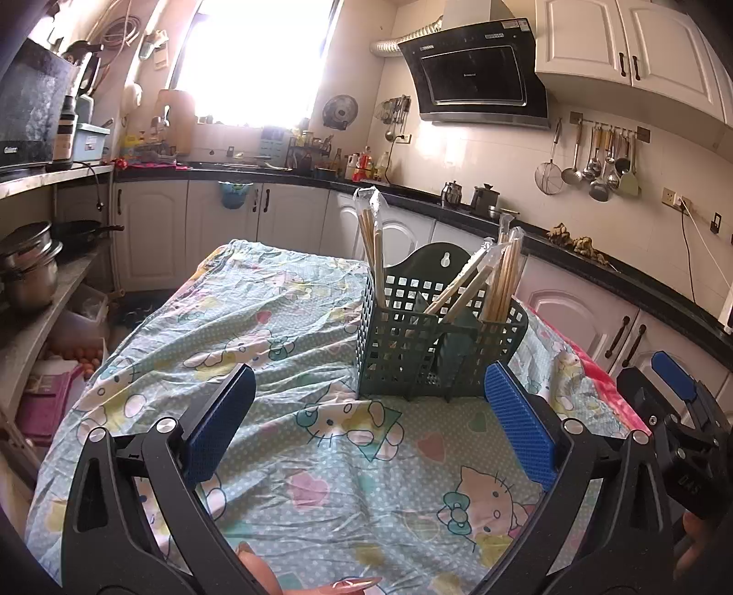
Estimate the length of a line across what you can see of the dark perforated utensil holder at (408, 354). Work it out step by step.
Real size ~ 17.6 cm
Edges: (440, 396), (442, 242)
Size in pixels = sqrt((442 - 440)**2 + (396 - 242)**2) = 154 px
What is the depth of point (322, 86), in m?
1.740
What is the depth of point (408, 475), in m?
0.200
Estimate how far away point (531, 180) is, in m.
1.158
